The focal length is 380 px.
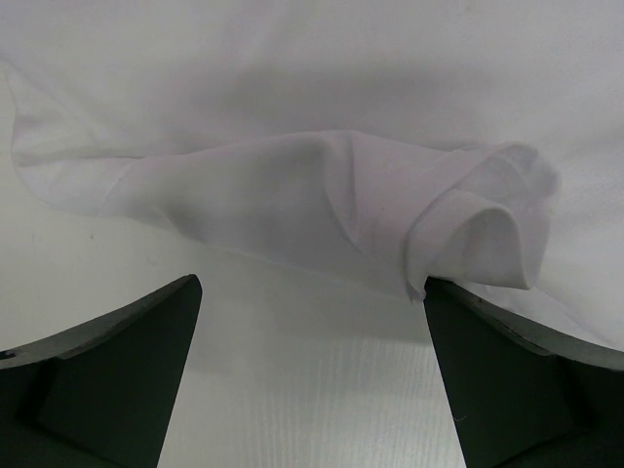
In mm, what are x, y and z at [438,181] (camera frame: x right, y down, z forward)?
(46, -22, 143)

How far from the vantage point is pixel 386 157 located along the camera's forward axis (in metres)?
0.149

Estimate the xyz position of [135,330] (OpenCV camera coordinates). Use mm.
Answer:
(-45, 23, 96)

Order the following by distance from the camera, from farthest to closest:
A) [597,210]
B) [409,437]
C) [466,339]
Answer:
[409,437]
[597,210]
[466,339]

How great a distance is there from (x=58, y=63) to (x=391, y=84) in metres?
0.153

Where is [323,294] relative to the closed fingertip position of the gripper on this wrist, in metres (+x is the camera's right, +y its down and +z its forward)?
(0.006, 0.007, 0.018)

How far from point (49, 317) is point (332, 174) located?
0.166m

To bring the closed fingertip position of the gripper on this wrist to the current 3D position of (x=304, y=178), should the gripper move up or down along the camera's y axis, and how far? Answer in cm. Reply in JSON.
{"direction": "up", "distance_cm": 4.2}

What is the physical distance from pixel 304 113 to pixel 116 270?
11.7cm

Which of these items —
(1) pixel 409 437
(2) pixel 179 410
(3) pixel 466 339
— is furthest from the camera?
(2) pixel 179 410

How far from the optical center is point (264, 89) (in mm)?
160

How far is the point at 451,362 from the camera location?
0.120 metres

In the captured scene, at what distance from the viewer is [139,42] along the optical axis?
0.167 metres

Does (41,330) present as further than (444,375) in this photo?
Yes

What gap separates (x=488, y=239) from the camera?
5.42 inches

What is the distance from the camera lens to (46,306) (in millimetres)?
196

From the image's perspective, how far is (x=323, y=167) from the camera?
0.498ft

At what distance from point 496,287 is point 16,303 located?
0.235 m

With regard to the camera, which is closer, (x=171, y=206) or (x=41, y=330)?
(x=171, y=206)

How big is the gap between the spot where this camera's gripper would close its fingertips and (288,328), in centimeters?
3.4

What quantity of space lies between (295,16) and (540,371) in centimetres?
15.0

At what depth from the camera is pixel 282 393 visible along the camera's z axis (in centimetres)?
17.9

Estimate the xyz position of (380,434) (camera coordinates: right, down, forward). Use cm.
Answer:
(3.0, 8.8, 17.3)

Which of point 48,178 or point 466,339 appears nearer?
point 466,339

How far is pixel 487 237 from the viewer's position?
13.8 centimetres

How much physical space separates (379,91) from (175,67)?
8.9 centimetres

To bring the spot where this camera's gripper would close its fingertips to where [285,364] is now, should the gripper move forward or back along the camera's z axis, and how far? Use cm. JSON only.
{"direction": "forward", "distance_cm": 2.7}
